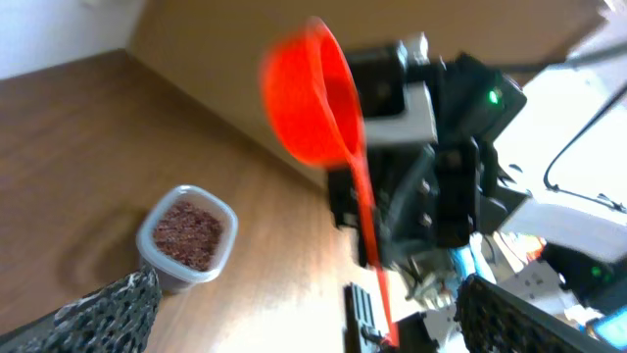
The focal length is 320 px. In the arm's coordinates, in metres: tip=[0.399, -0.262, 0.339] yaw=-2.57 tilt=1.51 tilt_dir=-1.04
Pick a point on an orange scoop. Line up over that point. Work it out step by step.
Orange scoop: at (308, 84)
Spot straight below the gripper: below the picture
Error right in the picture ≈ -0.028 m
Error up in the picture ≈ 0.060 m
Picture right, in the arm's axes = (cos(yaw), sin(yaw)) = (cos(-2.57), sin(-2.57)) = (-0.841, -0.541)
Picture up, in the arm's axes = (-sin(yaw), cos(yaw)) = (0.541, -0.841)
Move = error right × picture right + error up × picture up = -0.028 × (-0.841, -0.541) + 0.060 × (0.541, -0.841) = (0.056, -0.035) m
New position = tip + move = (0.399, -0.262) + (0.056, -0.035) = (0.455, -0.297) m
Length of the move = √(0.056² + (-0.035)²) = 0.066 m
Lined up already (within 0.02 m)? 0.066 ≥ 0.02, so no
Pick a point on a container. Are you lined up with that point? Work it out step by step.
Container: at (179, 277)
Spot straight below the gripper: below the picture
Error right in the picture ≈ -0.001 m
Error up in the picture ≈ 0.212 m
Picture right, in the arm's axes = (cos(yaw), sin(yaw)) = (cos(-2.57), sin(-2.57)) = (-0.841, -0.541)
Picture up, in the arm's axes = (-sin(yaw), cos(yaw)) = (0.541, -0.841)
Move = error right × picture right + error up × picture up = -0.001 × (-0.841, -0.541) + 0.212 × (0.541, -0.841) = (0.116, -0.178) m
New position = tip + move = (0.399, -0.262) + (0.116, -0.178) = (0.515, -0.440) m
Length of the move = √(0.116² + (-0.178)²) = 0.212 m
Lined up (within 0.02 m)? 0.212 ≥ 0.02, so no
